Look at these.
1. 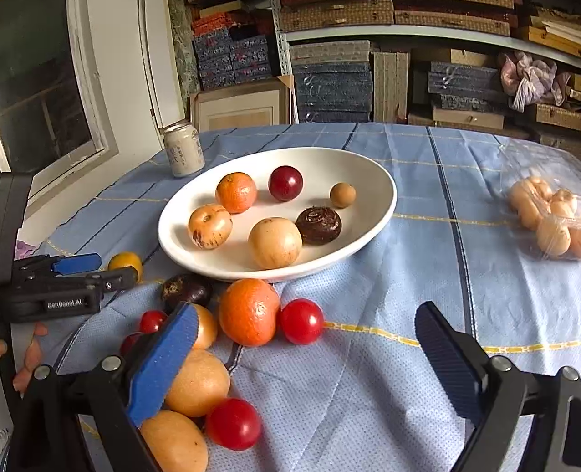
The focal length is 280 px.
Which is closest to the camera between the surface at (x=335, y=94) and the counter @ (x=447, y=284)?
It looks like the counter @ (x=447, y=284) is nearer.
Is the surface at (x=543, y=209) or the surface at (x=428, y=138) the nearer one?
Going with the surface at (x=543, y=209).
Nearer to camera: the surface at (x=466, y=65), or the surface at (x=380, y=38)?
The surface at (x=466, y=65) is closest.
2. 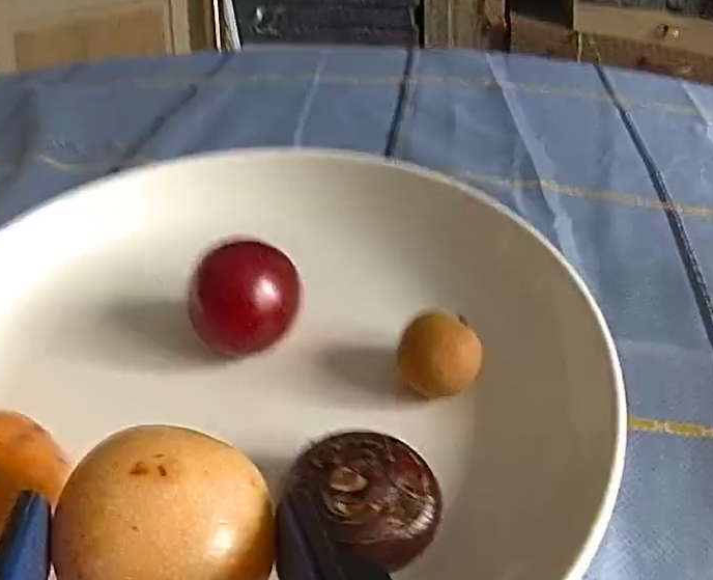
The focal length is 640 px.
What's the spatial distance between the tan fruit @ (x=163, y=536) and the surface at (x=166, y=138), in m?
It's about 0.358 m.
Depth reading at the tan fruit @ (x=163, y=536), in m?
The depth is 0.098 m.
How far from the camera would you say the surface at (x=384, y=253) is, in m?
The surface at (x=384, y=253) sits about 0.267 m away.
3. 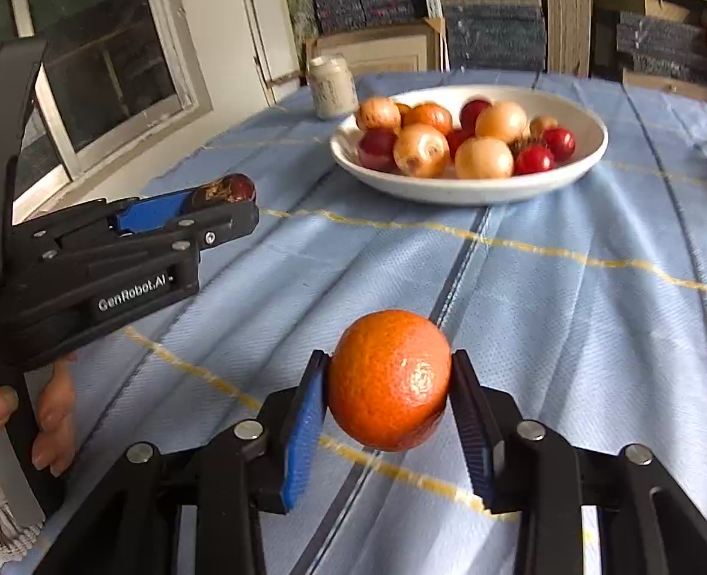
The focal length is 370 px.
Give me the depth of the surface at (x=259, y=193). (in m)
The surface at (x=259, y=193) sits about 0.361 m away.
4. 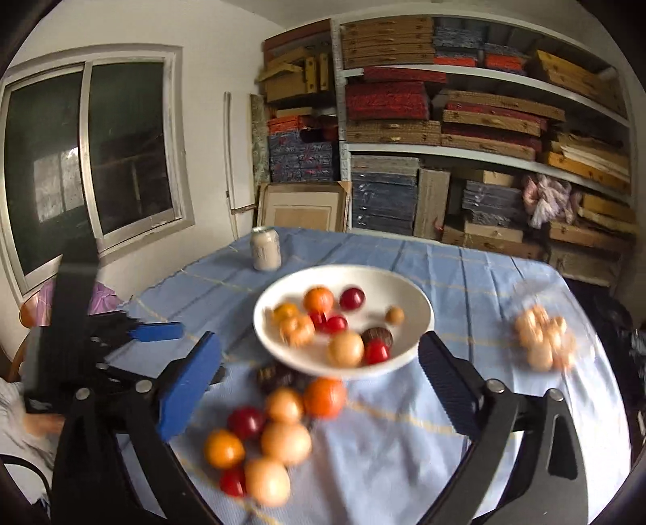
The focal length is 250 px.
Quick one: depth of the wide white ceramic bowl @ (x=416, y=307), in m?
It's roughly 0.356 m from the lens.
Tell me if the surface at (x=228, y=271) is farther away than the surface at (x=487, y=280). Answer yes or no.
Yes.
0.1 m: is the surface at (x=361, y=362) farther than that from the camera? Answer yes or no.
Yes.
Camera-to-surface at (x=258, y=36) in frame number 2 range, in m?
I'd say 1.277 m.
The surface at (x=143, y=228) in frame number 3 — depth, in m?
It's roughly 0.183 m from the lens.
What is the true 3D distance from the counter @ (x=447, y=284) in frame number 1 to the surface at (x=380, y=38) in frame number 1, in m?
About 1.344 m, straight-line.
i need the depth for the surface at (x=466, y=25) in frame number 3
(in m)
Roughly 1.101 m from the viewpoint.
